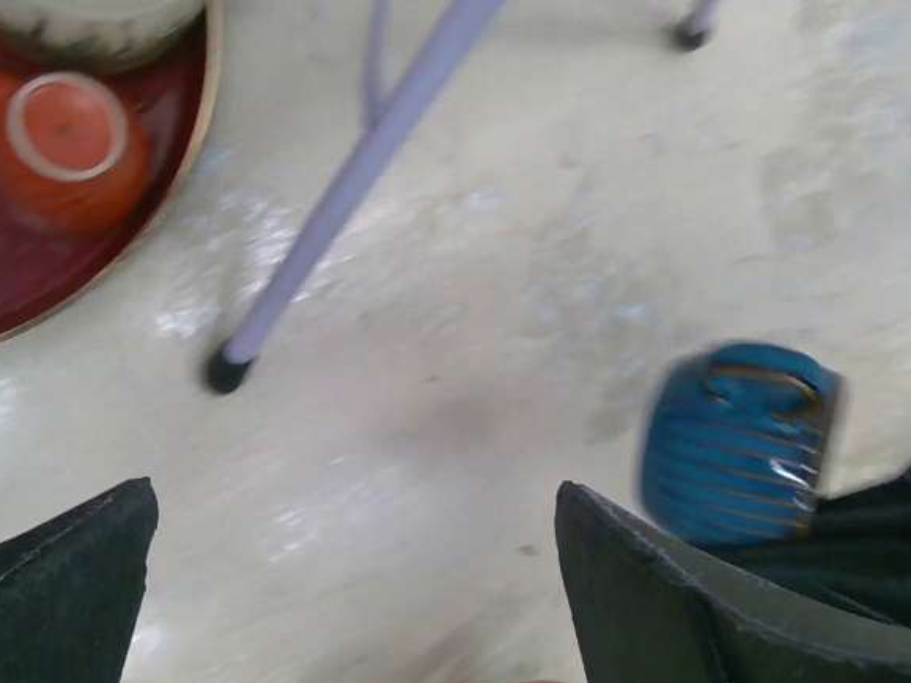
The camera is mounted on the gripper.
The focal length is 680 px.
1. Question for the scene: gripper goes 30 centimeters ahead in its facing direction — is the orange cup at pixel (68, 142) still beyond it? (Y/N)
N
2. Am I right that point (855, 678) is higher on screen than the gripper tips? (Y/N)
N
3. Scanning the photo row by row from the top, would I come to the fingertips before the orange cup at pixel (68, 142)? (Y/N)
N
